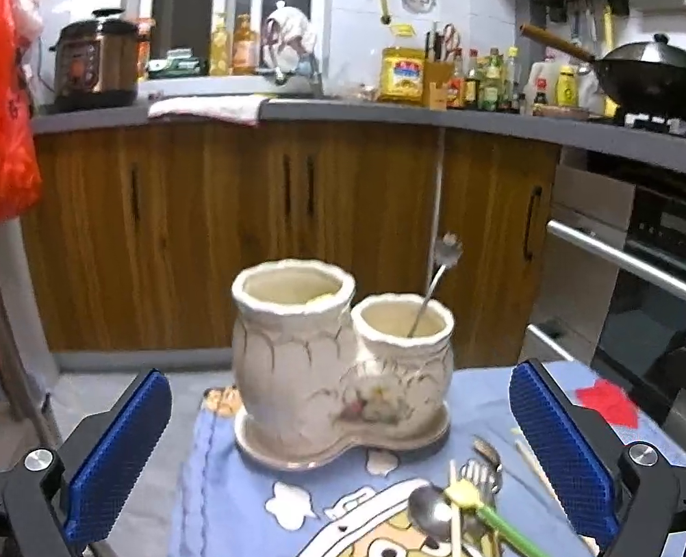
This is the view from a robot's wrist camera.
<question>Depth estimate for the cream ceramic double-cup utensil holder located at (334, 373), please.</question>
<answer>Roughly 28.3 centimeters</answer>
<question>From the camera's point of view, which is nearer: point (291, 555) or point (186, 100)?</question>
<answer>Point (291, 555)</answer>
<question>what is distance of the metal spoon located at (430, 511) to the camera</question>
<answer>Roughly 27.3 centimeters</answer>
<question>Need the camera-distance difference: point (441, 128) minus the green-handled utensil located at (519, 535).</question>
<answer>Roughly 88.3 centimeters</answer>
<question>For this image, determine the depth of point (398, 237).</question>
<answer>Roughly 122.8 centimeters</answer>
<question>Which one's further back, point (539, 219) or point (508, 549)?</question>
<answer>Point (539, 219)</answer>
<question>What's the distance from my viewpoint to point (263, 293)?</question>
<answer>Roughly 31.9 centimeters</answer>
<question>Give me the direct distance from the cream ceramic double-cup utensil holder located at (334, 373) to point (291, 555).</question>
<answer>Roughly 13.5 centimeters</answer>
